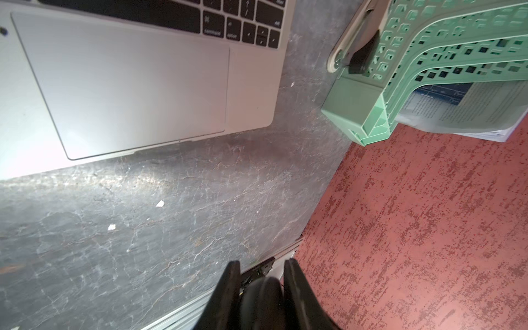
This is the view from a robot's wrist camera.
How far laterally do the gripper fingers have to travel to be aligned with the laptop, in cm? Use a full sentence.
The lateral offset of the laptop from the gripper fingertips is 10.4 cm to the left.

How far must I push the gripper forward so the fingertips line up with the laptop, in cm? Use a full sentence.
Ignoring sideways offset, the laptop is ahead of the fingertips along the approach axis by 8.9 cm.

